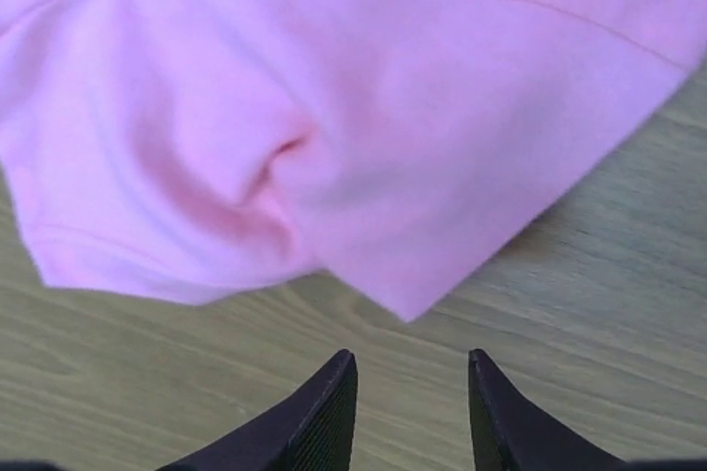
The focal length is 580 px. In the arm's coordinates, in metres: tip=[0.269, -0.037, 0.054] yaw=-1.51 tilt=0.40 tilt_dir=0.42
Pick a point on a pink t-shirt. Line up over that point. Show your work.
Pink t-shirt: pixel (227, 112)
Where the gripper would land: (424, 310)
Offset right in the image ≈ -0.057 m
Offset up in the image ≈ 0.055 m
Image right, in the arm's axes = (cos(yaw), sin(yaw)) = (cos(-1.51), sin(-1.51)) = (0.061, -0.998)
Image up, in the arm's axes = (-sin(yaw), cos(yaw)) = (0.998, 0.061)
Move = offset right × image right + offset up × image up = -0.057 × (0.061, -0.998) + 0.055 × (0.998, 0.061) = (0.051, 0.060) m
Target = tip + move = (0.269, -0.037) + (0.051, 0.060) = (0.320, 0.023) m
Length of the move = √(0.051² + 0.060²) = 0.079 m
Lined up already (within 0.02 m)? 0.079 ≥ 0.02, so no
